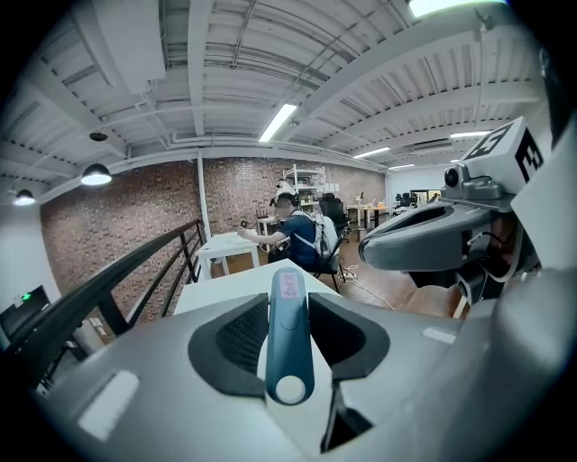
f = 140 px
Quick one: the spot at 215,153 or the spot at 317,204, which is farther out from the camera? I think the spot at 317,204.
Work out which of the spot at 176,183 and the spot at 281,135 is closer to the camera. The spot at 176,183, by the look of it.
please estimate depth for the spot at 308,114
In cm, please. Close to 195 cm.
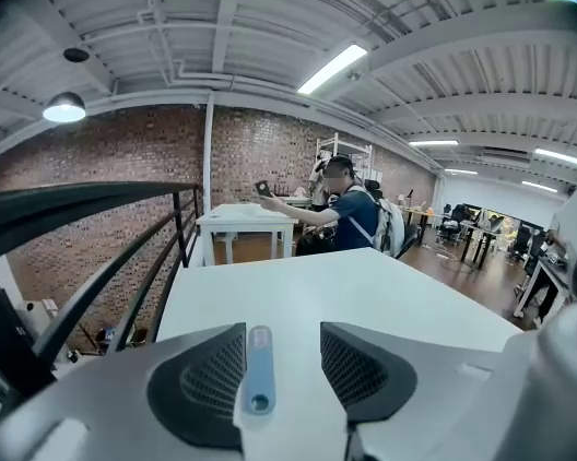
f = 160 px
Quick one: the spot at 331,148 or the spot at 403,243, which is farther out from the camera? I think the spot at 331,148.
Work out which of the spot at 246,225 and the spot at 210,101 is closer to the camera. The spot at 246,225, by the look of it.
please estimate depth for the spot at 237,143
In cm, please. Close to 260 cm.
